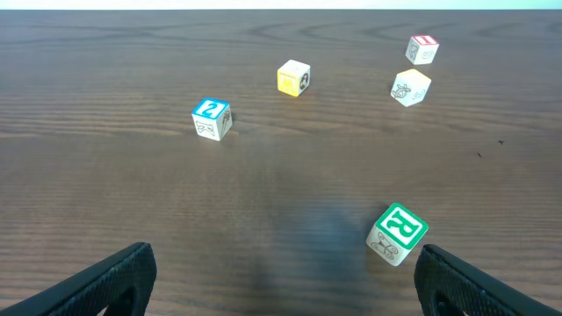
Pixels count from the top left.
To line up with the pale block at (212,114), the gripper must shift left.
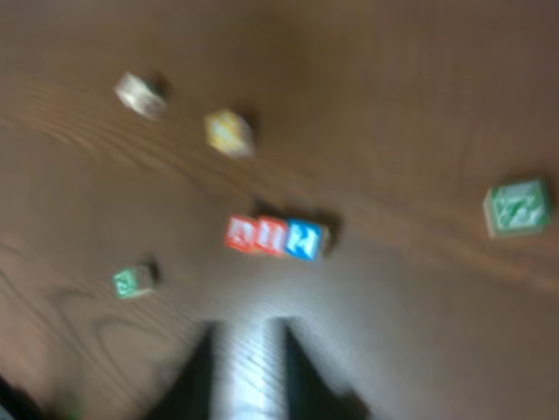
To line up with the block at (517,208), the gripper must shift right.
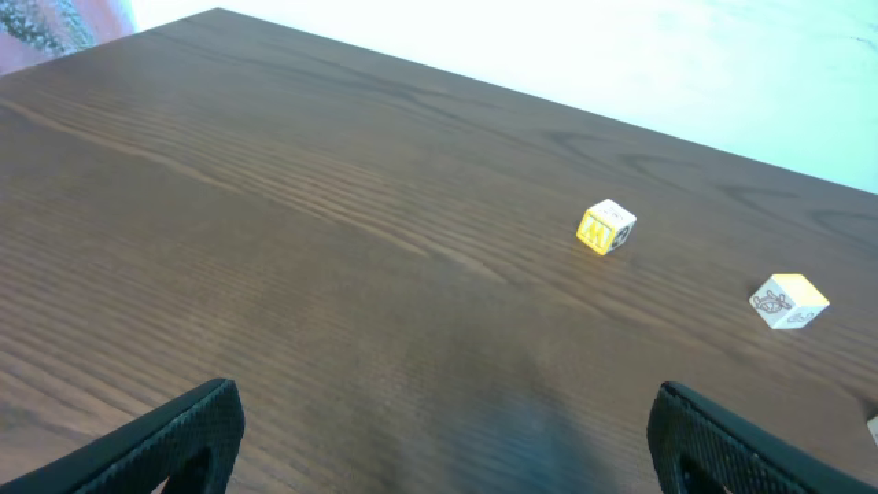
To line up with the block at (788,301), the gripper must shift right.
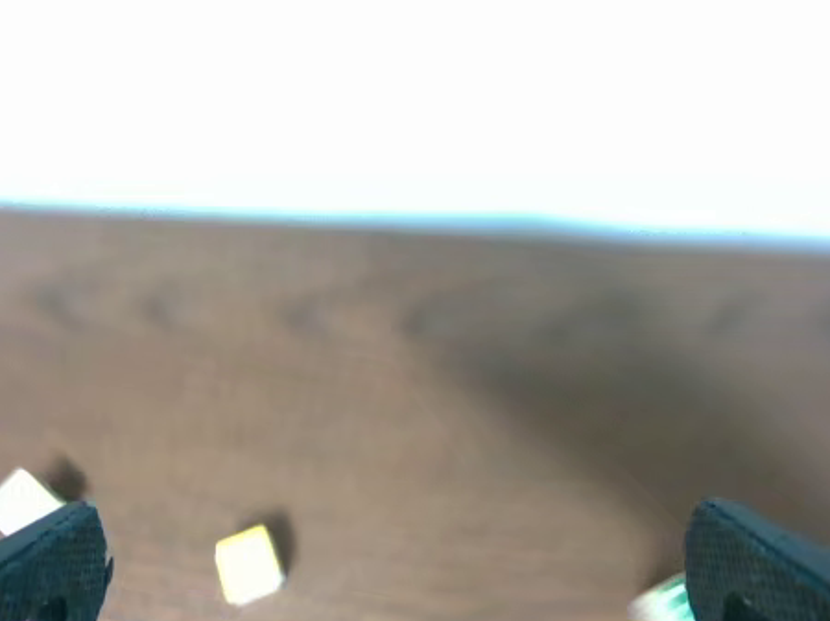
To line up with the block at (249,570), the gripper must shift left.
